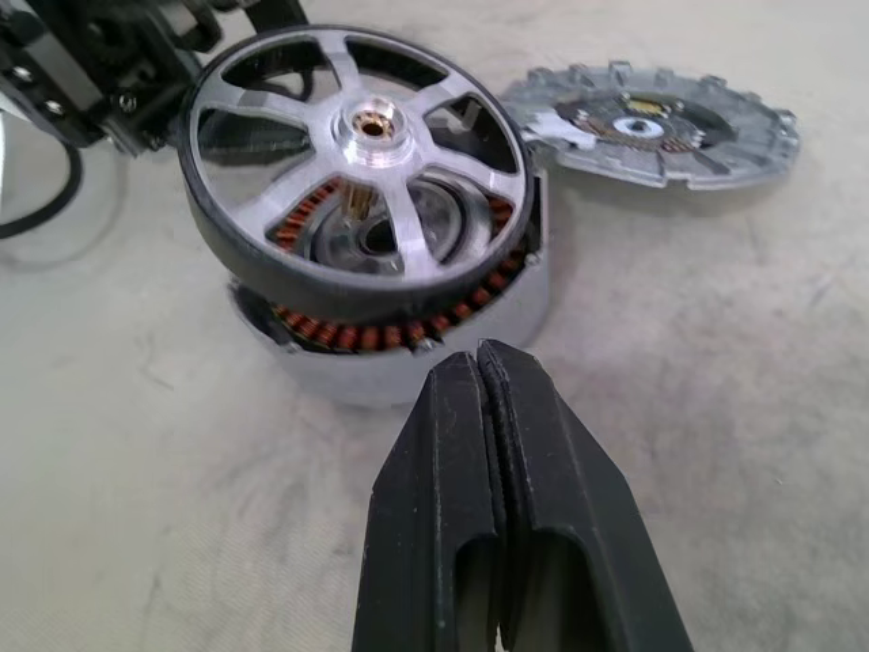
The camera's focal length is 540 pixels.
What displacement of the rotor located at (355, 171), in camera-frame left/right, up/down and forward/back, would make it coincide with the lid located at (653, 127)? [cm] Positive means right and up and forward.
(8.9, 2.9, 4.8)
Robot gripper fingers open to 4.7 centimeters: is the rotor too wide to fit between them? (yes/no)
yes
